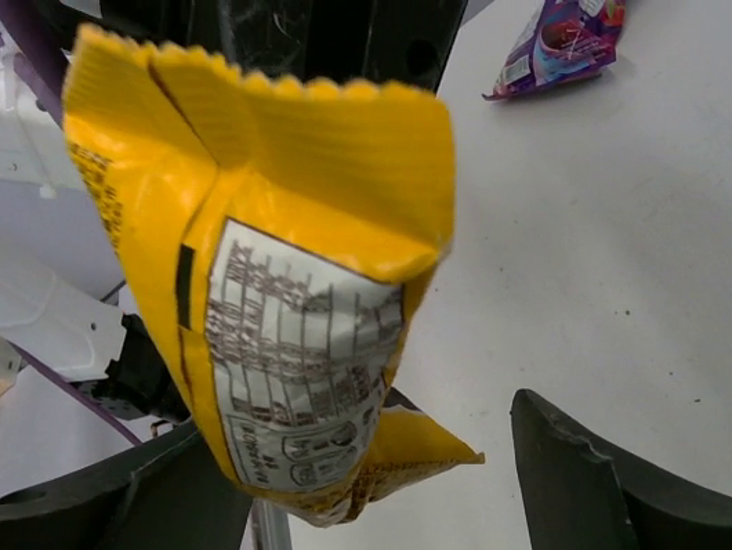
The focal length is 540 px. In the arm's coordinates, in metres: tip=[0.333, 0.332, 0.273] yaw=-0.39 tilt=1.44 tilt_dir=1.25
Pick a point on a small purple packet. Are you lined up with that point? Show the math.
Small purple packet: pixel (568, 40)
Spot straight below the gripper: (603, 543)
Gap right in the image ≈ 0.055 m, after correcting for the viewing angle (in raw pixels, the point is left of the landing spot)
Gap up in the image ≈ 0.399 m
Image right, in the arm's axes = (cos(yaw), sin(yaw)) = (cos(-0.39), sin(-0.39)) = (0.925, -0.380)
Image up, in the arm's axes = (-sin(yaw), cos(yaw)) = (0.380, 0.925)
Move = gap right * image right + gap up * image up = 0.055 * (0.925, -0.380) + 0.399 * (0.380, 0.925) = (0.202, 0.348) m
Target = tip + move = (0.333, 0.332) + (0.202, 0.348) = (0.535, 0.680) m
Distance to move = sqrt(0.202^2 + 0.348^2) = 0.402 m
Lined up (within 0.02 m)? 0.402 >= 0.02, so no
